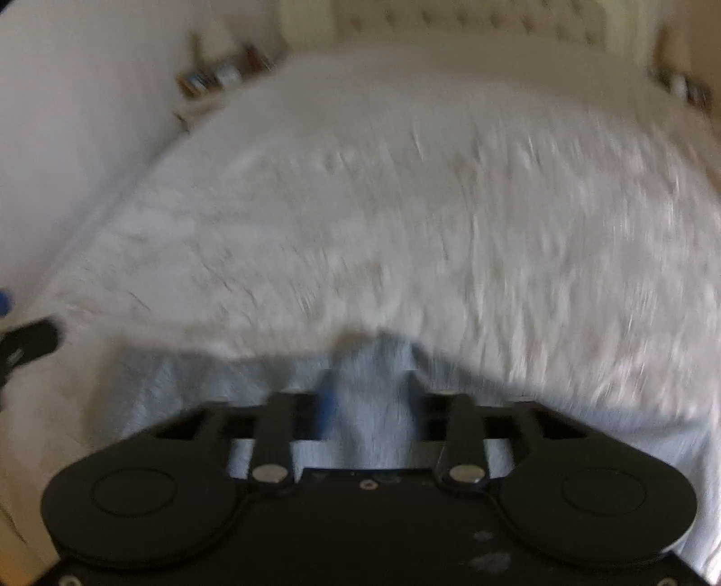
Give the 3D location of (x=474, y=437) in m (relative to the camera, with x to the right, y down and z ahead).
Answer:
(0.025, 0.030, 0.073)

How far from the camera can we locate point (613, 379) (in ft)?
0.879

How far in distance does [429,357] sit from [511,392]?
0.276ft

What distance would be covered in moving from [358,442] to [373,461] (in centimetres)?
2.1

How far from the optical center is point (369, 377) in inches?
11.91

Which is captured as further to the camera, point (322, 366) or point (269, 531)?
point (322, 366)

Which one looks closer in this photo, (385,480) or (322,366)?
(385,480)

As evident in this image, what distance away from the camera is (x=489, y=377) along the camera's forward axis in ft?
0.953

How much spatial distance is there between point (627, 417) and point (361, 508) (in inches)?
12.39

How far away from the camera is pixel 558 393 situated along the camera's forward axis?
269 millimetres

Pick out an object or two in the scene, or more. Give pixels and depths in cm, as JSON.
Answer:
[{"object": "grey pants", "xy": [373, 392], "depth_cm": 29.4}]

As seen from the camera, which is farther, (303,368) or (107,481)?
(303,368)

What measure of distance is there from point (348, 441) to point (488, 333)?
16.9 cm

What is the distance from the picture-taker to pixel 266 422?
0.079m

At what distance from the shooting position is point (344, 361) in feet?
1.024

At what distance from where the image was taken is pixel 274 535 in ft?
0.143

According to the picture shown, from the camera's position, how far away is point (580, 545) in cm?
3.5

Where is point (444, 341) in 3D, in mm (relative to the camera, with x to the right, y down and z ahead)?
(73, 29, 315)
